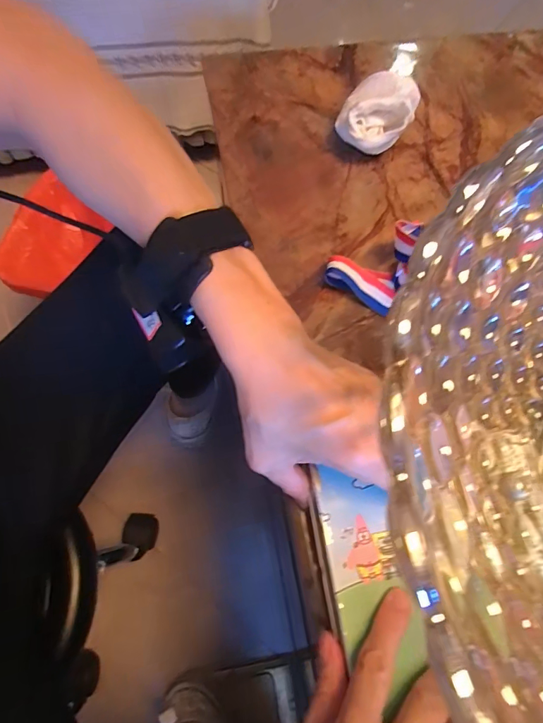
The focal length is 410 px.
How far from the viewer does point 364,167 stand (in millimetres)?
402

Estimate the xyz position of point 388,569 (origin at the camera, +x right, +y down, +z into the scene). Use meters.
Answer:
(0.067, 0.119, 0.233)

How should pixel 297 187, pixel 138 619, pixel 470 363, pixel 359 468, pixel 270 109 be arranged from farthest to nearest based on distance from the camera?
pixel 138 619, pixel 270 109, pixel 297 187, pixel 359 468, pixel 470 363

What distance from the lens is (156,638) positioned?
0.59 m

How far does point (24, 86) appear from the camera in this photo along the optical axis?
205 mm

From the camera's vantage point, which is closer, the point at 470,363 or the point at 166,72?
the point at 470,363

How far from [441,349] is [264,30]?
2.672 feet

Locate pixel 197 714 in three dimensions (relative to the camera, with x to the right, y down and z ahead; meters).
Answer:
(-0.089, 0.427, 0.493)

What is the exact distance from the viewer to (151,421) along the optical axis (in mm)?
684

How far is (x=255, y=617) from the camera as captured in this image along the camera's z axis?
616mm

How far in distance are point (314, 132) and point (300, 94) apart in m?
0.06

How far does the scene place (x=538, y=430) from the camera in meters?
0.19

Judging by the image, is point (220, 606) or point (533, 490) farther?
point (220, 606)

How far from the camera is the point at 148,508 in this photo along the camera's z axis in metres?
0.67

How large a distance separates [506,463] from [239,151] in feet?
1.22

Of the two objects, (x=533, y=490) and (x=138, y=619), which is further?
(x=138, y=619)

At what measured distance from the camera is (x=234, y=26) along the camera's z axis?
0.71 metres

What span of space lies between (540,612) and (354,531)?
4.14 inches

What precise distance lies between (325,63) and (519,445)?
482 millimetres

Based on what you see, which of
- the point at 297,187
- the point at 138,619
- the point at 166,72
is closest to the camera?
the point at 297,187

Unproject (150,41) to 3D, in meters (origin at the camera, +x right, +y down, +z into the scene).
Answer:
(-0.214, -0.567, 0.723)

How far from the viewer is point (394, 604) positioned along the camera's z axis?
0.22 meters

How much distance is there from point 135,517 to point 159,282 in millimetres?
527
